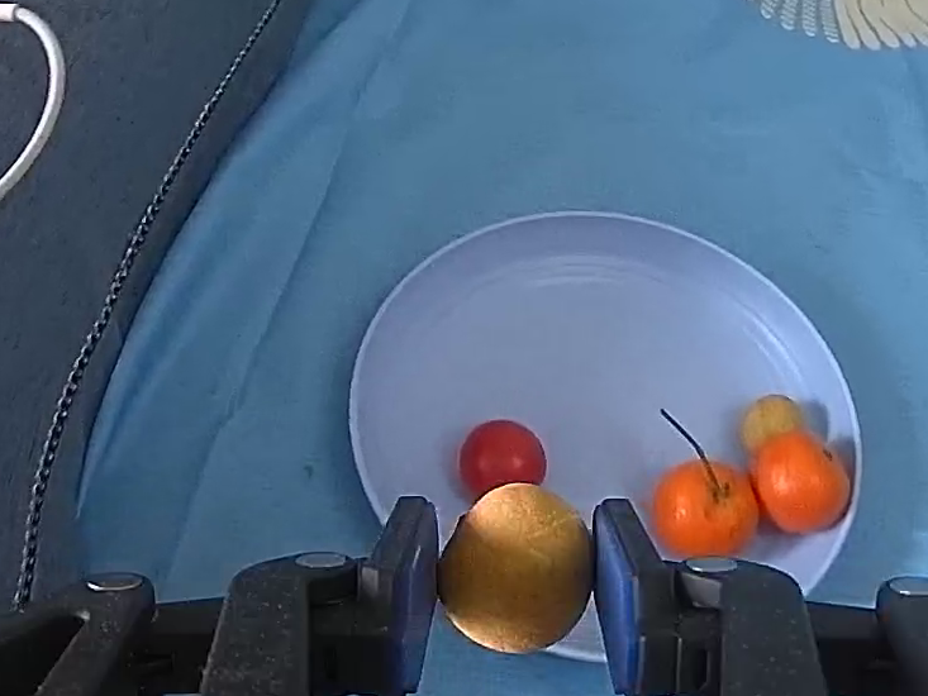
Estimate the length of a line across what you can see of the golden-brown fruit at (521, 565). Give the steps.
True size ≈ 2.4 cm
Endpoints: (482, 646), (556, 496)
Size in the image = √((556 − 482)² + (646 − 496)²) = 167 px
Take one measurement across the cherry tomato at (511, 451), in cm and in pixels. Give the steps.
True size ≈ 3.1 cm
Endpoints: (458, 464), (542, 445)
Size in the image = √((542 − 458)² + (464 − 445)²) = 86 px
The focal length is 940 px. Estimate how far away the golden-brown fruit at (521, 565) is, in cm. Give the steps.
Depth = focal length × true size ÷ size in the image = 940 × 2.4 ÷ 167 = 13.5 cm
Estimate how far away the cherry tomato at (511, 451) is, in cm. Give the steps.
Depth = focal length × true size ÷ size in the image = 940 × 3.1 ÷ 86 = 33.9 cm
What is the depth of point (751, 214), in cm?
45.5
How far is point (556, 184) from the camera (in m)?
0.452
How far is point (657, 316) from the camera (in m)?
0.397
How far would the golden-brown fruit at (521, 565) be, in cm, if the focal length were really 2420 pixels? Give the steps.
Depth = focal length × true size ÷ size in the image = 2420 × 2.4 ÷ 167 = 34.8 cm
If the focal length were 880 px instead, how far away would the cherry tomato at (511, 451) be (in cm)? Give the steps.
Depth = focal length × true size ÷ size in the image = 880 × 3.1 ÷ 86 = 31.7 cm
